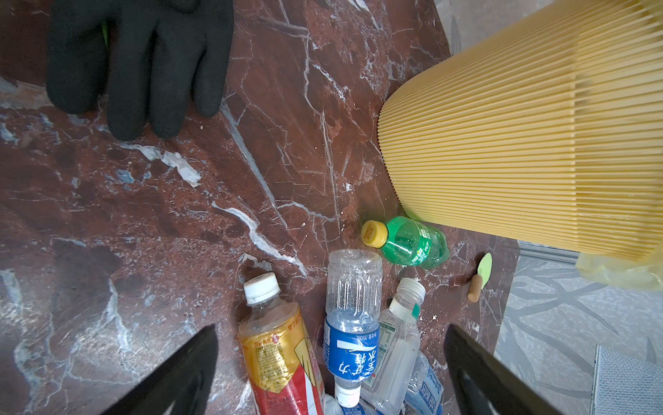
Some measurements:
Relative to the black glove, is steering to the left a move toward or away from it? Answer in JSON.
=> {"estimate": "toward"}
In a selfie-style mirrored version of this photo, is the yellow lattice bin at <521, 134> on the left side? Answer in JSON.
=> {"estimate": "yes"}
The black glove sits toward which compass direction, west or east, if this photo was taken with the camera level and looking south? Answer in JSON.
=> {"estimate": "east"}
